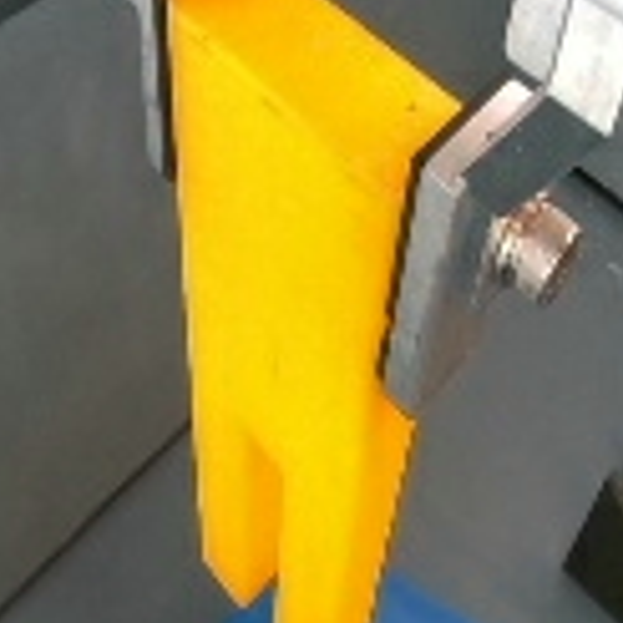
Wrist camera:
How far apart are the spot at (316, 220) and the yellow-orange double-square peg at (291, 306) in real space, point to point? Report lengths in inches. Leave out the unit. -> 0.8
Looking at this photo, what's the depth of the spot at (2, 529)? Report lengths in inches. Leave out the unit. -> 17.0
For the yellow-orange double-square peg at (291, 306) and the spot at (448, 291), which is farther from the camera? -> yellow-orange double-square peg at (291, 306)
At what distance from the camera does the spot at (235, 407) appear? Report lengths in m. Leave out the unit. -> 0.187
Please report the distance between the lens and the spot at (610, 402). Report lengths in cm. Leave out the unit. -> 53.5
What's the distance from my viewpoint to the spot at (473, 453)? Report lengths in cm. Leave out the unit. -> 50.8
